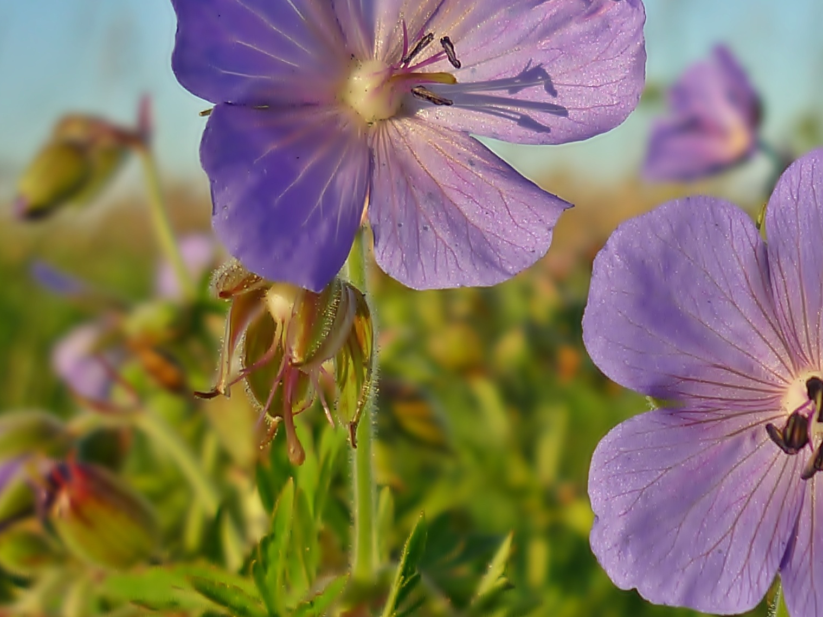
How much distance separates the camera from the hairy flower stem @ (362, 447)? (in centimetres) Estimated at 13.6 centimetres.
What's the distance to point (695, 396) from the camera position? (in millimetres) Around 127 millimetres.
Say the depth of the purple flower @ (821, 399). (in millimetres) Somewhere near 125 millimetres.
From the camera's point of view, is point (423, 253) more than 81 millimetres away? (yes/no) yes
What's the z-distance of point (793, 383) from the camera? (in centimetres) I'd estimate 13.0 centimetres.
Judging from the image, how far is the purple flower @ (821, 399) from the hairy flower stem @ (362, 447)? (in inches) I get 1.5 inches.
